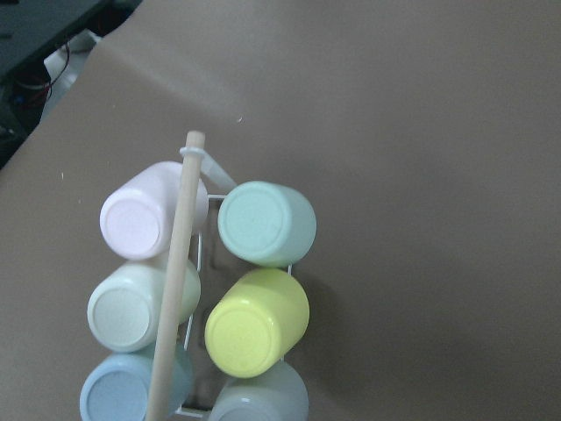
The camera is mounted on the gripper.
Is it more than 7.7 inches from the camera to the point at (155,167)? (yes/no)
yes
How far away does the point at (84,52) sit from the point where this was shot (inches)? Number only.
21.7
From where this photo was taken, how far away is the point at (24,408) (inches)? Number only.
18.2
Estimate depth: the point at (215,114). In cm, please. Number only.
50.3
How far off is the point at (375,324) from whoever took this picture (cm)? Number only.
42.7
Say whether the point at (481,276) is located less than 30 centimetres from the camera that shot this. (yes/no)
no
